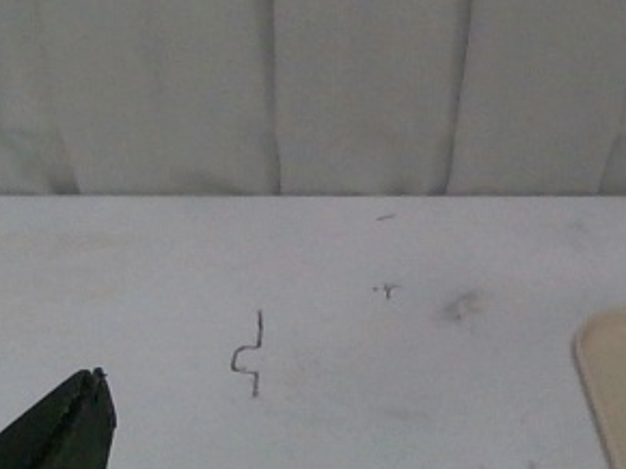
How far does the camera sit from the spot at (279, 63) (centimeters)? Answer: 54.6
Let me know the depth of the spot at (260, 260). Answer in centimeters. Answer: 56.4
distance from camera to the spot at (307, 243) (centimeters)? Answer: 58.0
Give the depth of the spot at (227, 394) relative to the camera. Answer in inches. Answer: 18.3
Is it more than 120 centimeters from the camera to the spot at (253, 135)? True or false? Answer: False
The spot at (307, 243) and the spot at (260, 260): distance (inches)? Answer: 1.4
